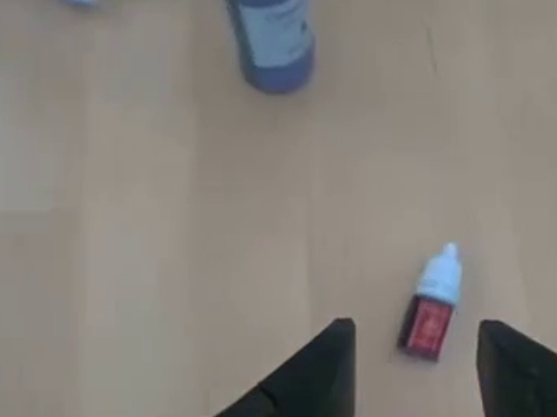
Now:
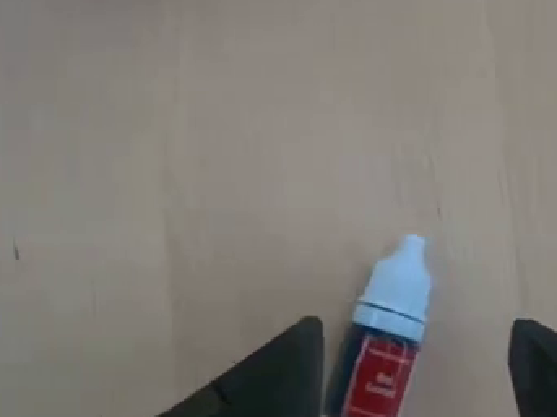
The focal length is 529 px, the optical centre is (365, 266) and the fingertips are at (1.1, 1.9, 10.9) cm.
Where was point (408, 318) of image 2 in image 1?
[448, 291]
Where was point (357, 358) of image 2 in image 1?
[417, 312]
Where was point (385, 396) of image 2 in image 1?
[434, 335]
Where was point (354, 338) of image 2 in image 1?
[414, 302]
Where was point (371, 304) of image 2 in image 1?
[425, 282]
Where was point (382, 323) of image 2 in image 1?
[432, 294]
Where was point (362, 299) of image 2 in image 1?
[420, 280]
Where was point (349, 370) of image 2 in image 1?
[413, 319]
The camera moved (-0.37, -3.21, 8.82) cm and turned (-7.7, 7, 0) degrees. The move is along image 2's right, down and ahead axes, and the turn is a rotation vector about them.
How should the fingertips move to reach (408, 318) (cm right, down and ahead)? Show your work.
Same point in image 1: (448, 291)
Lens distortion: small
Corrected for the turn = (448, 291) rotated by (7.7, -7, 0) degrees = (383, 220)
Disparity in y = 220 - 318 = -98 px
Pixels from centre = 220 - 266 = -46 px
Depth = (focal length * move down - pixels from centre * move ahead) / disparity = (529 * (-3.21) - (-46) * 8.82) / (-98) = (-1698.09 - (-405.72)) / (-98) = -1292.37 / (-98) = 13.2 cm
Right of the camera = (x - centre x) * depth / focal length = (408 - 365) * 13.2 / 529 = 1.1 cm
Down from the camera = (y - centre y) * depth / focal length = (318 - 266) * 13.2 / 529 = 1.3 cm
From the fingertips = (right, down, depth) - fingertips = (1.1, 1.3, 13.2) - (1.1, 1.9, 10.9) = (0.0, -0.6, 2.3) cm
Between the fingers? no
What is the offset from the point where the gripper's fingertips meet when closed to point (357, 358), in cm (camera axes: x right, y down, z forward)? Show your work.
Same point in image 1: (417, 312)
Lens distortion: small
Corrected for the turn = (417, 312) rotated by (7.7, -7, 0) degrees = (352, 241)
Disparity in y = 241 - 358 = -117 px
Pixels from centre = 241 - 266 = -25 px
Depth = (focal length * move down - pixels from centre * move ahead) / disparity = (529 * (-3.21) - (-25) * 8.82) / (-117) = (-1698.09 - (-220.5)) / (-117) = -1477.59 / (-117) = 12.6 cm
Right of the camera = (x - centre x) * depth / focal length = (357 - 365) * 12.6 / 529 = -0.2 cm
Down from the camera = (y - centre y) * depth / focal length = (358 - 266) * 12.6 / 529 = 2.2 cm
From the fingertips = (right, down, depth) - fingertips = (-0.2, 2.2, 12.6) - (1.1, 1.9, 10.9) = (-1.3, 0.3, 1.7) cm
Between the fingers? maybe
